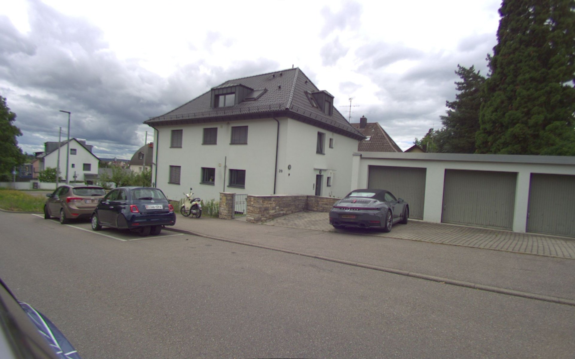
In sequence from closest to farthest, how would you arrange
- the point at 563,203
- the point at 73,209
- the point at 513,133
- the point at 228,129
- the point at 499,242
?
the point at 499,242 → the point at 563,203 → the point at 73,209 → the point at 228,129 → the point at 513,133

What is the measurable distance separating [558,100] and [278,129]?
22508 mm

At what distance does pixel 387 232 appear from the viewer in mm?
9136

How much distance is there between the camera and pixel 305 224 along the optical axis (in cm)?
1144

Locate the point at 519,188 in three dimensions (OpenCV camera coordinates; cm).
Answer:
(859, 33, 1087)

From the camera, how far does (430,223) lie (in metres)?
11.7

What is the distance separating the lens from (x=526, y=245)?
24.9 ft

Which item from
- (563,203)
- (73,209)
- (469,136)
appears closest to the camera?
(563,203)

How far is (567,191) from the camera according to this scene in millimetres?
10342

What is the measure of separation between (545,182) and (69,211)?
17.8 meters

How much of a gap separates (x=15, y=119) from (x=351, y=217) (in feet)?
182

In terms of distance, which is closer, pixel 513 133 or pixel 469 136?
pixel 513 133

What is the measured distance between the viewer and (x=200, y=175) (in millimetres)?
21667

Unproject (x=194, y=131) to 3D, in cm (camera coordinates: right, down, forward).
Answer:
(-651, -339, 2207)

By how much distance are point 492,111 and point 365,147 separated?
1192 centimetres

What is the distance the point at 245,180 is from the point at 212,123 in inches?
193

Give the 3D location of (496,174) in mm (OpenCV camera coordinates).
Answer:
(8063, -129, 11312)

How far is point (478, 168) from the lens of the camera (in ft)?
37.3

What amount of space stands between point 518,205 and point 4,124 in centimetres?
5871

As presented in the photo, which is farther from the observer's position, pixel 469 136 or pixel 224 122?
pixel 469 136

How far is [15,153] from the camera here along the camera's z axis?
44.7m

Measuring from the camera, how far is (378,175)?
13.3m

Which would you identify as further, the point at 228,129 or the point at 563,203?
the point at 228,129
